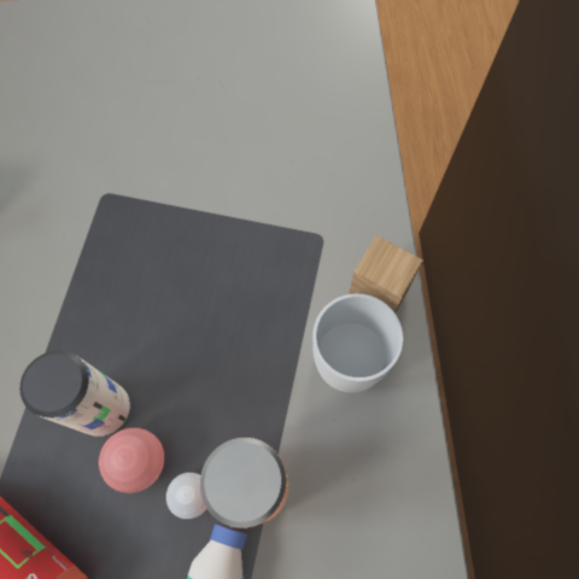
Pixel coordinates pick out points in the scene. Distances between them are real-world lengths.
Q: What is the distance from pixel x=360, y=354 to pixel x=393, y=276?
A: 0.103 meters.
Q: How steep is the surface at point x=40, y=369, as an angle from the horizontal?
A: 0 degrees.
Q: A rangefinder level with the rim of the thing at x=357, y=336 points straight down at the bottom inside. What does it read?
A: 0.073 meters.
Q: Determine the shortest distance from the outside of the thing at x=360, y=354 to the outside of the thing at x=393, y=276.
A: 0.007 meters.
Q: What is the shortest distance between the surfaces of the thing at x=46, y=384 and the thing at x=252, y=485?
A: 0.106 meters.
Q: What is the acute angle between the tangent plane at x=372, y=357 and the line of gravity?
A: 90 degrees.
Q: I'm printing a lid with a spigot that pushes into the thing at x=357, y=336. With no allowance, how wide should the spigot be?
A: 0.075 meters.
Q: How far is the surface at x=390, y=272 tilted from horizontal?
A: 0 degrees.
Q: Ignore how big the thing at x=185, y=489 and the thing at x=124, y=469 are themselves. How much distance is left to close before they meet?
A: 0.013 meters.
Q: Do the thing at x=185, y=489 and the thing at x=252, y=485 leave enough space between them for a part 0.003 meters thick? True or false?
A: True.
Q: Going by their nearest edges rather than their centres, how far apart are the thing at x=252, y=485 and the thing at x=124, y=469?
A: 0.050 meters.
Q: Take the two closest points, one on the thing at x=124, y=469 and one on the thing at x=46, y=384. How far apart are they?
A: 0.009 meters.
